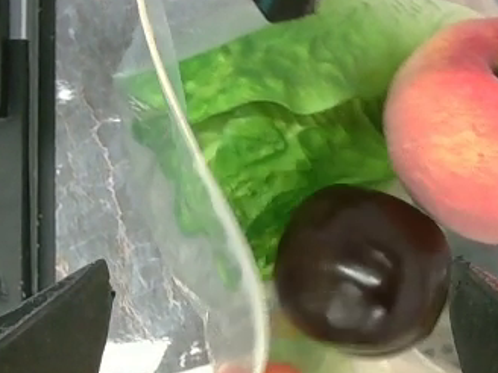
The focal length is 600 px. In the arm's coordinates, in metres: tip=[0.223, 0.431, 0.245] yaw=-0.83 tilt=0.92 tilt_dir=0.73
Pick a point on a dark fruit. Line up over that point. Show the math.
Dark fruit: pixel (362, 267)
Where the gripper would land: (279, 265)
Error right in the image: about 0.027 m
Error up in the image: about 0.000 m
Image right, in the arm's axes = (cos(yaw), sin(yaw)) = (cos(-0.83), sin(-0.83)) = (0.675, -0.738)
Image up, in the arm's axes = (-sin(yaw), cos(yaw)) = (0.738, 0.675)
Move = error right * image right + error up * image up = 0.027 * (0.675, -0.738) + 0.000 * (0.738, 0.675) = (0.018, -0.020) m
New position = tip + move = (0.223, 0.431) + (0.018, -0.020) = (0.241, 0.411) m
Distance to move = sqrt(0.018^2 + (-0.020)^2) = 0.027 m
Lined up before moving (within 0.02 m)? 0.027 >= 0.02, so no
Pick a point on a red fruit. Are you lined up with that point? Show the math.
Red fruit: pixel (483, 150)
Where the gripper would land: (279, 265)
Error right in the image: about 0.061 m
Error up in the image: about 0.035 m
Image right, in the arm's axes = (cos(yaw), sin(yaw)) = (cos(-0.83), sin(-0.83)) = (0.675, -0.738)
Image up, in the arm's axes = (-sin(yaw), cos(yaw)) = (0.738, 0.675)
Move = error right * image right + error up * image up = 0.061 * (0.675, -0.738) + 0.035 * (0.738, 0.675) = (0.067, -0.021) m
New position = tip + move = (0.223, 0.431) + (0.067, -0.021) = (0.290, 0.410) m
Distance to move = sqrt(0.067^2 + (-0.021)^2) = 0.070 m
Lined up (within 0.02 m)? 0.070 >= 0.02, so no
